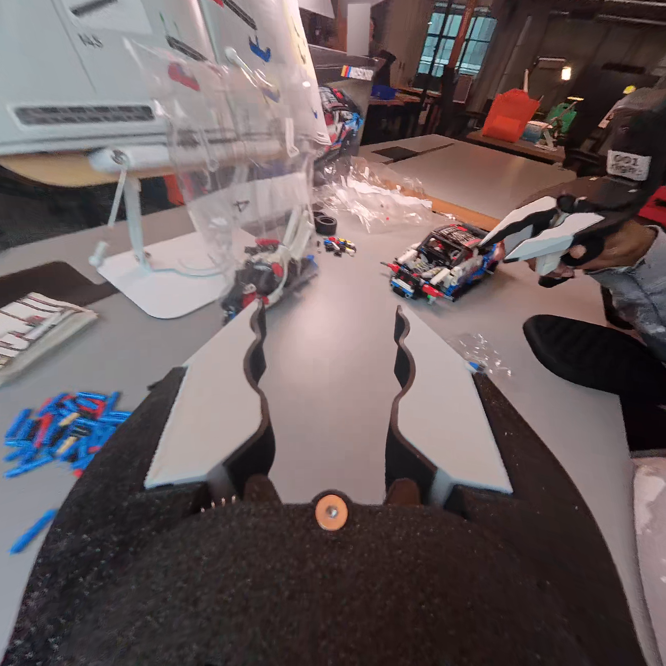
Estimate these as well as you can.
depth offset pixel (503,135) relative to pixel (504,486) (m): 2.22
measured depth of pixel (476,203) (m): 0.74
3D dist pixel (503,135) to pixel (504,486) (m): 3.08
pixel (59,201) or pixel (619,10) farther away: pixel (619,10)
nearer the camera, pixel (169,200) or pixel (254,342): pixel (254,342)
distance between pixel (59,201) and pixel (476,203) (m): 2.44
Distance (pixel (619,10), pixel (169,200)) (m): 7.02
